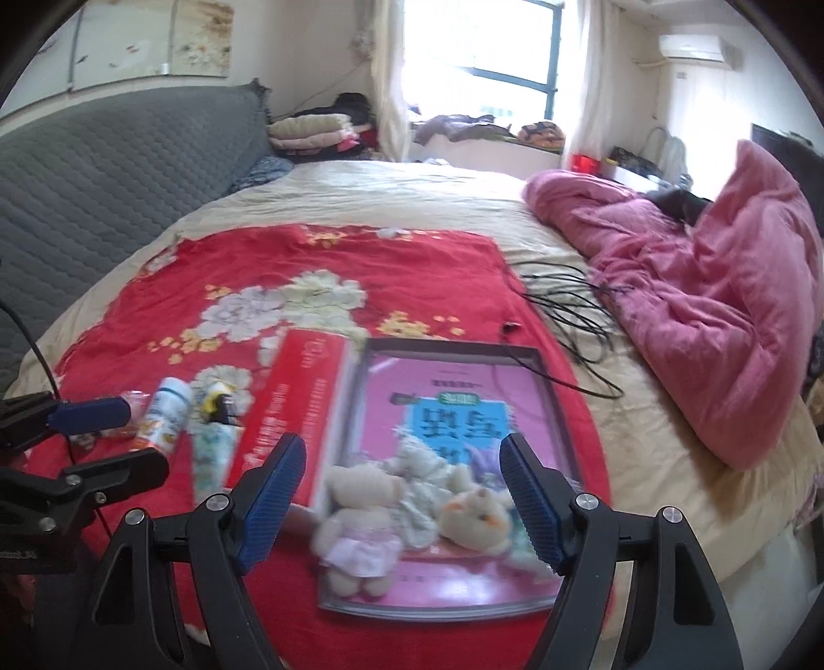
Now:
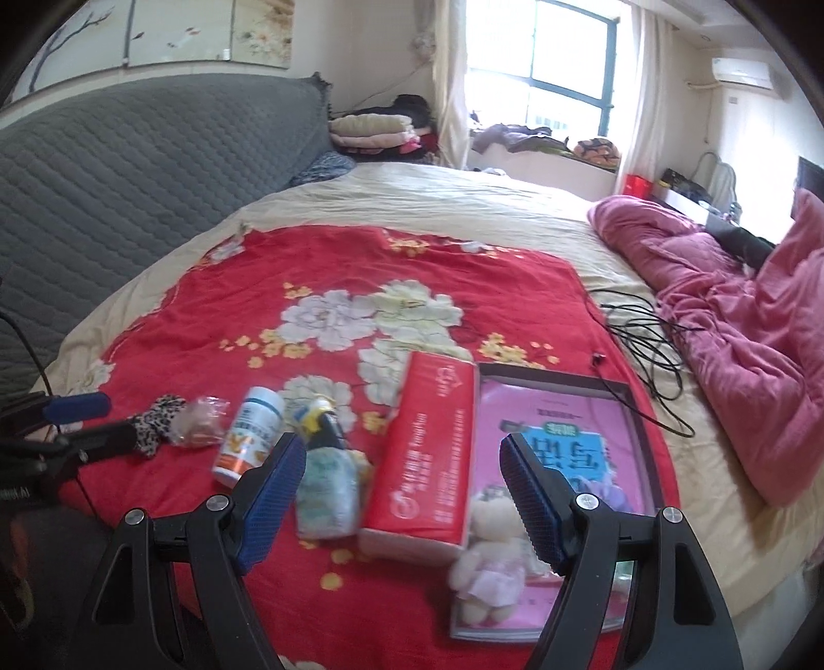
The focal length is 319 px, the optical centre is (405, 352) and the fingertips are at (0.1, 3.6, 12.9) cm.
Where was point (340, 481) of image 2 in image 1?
[221, 453]
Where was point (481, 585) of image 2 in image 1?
[338, 553]
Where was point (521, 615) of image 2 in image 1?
[404, 591]
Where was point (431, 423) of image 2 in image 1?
[292, 393]
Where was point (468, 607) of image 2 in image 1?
[332, 576]
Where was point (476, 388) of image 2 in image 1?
[352, 360]
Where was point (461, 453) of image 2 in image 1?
[317, 419]
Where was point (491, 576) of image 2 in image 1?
[349, 544]
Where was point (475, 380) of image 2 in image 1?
[347, 352]
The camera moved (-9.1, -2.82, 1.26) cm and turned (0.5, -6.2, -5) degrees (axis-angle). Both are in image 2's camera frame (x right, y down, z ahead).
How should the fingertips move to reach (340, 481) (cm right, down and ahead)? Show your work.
Match in image 1: (221, 453)
Lens distortion: too large to triangulate
Estimated depth ~ 24.9 cm
Right of the camera ~ -5.5 cm
Down from the camera ~ 10.9 cm
Offset = (right, down, depth) - fingertips = (-5.5, 10.9, 24.9) - (0.1, 3.6, 12.9) = (-5.6, 7.3, 12.0) cm
Between the fingers? no
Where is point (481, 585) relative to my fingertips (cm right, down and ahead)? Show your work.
Match in image 1: (338, 553)
Lens distortion: too large to triangulate
Estimated depth ~ 17.5 cm
Right of the camera ~ 5.4 cm
Down from the camera ~ 16.4 cm
Offset = (right, down, depth) - fingertips = (5.4, 16.4, 17.5) - (0.1, 3.6, 12.9) = (5.3, 12.8, 4.6) cm
Between the fingers? no
